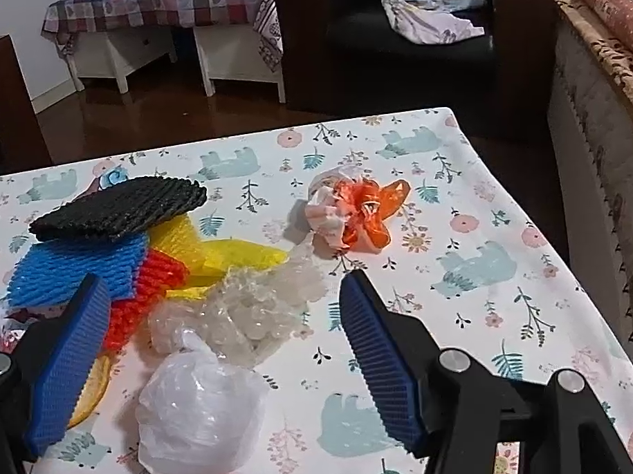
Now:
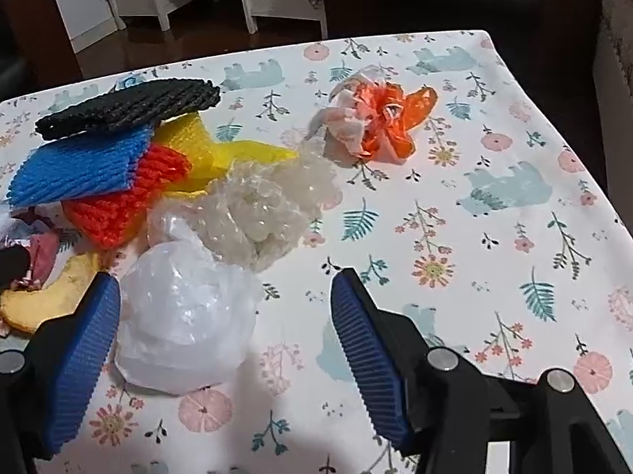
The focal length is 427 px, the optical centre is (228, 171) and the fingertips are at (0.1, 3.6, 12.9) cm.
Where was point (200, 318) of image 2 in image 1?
[222, 422]
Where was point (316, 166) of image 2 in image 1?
[306, 268]
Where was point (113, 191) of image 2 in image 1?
[118, 299]
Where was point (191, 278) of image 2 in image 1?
[211, 387]
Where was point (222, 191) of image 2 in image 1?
[221, 297]
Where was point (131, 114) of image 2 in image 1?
[130, 224]
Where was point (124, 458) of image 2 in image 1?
out of view
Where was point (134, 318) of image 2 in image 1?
[160, 424]
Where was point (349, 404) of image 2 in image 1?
out of view
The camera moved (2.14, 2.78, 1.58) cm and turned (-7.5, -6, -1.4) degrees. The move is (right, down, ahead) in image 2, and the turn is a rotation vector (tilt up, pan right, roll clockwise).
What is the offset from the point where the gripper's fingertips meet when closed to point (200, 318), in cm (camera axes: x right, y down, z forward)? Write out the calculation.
Match in image 1: (222, 422)
Lens distortion: noticeable, but triangulation still works here
With the camera's turn undone = (222, 422) rotated by (7.5, 6, 1.4) degrees = (261, 353)
Parallax in x = 261 − 200 = 61 px
Pixels from centre = 261 − 228 = 33 px
Depth = (focal length × move right − pixels from centre × move ahead) ÷ parallax = (427 × 2.14 − 33 × 1.58) ÷ 61 = (913.78 − 52.14) ÷ 61 = 861.64 ÷ 61 = 14.1 cm
Right of the camera ≈ -1.0 cm
Down from the camera ≈ 5.1 cm
Offset = (right, down, depth) − fingertips = (-1.0, 5.1, 14.1) − (0.1, 3.6, 12.9) = (-1.1, 1.5, 1.2) cm
Is that point where the fingertips would close? maybe
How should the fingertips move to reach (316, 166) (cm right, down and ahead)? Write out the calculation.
Match in image 1: (306, 268)
Lens distortion: too large to triangulate
Estimated depth ≈ 20.5 cm
Right of the camera = (x − centre x) × depth ÷ focal length = (316 − 228) × 20.5 ÷ 427 = 4.2 cm
Down from the camera = (y − centre y) × depth ÷ focal length = (166 − 171) × 20.5 ÷ 427 = -0.2 cm
Offset = (right, down, depth) − fingertips = (4.2, -0.2, 20.5) − (0.1, 3.6, 12.9) = (4.1, -3.8, 7.6) cm
Is that point where the fingertips would close? no
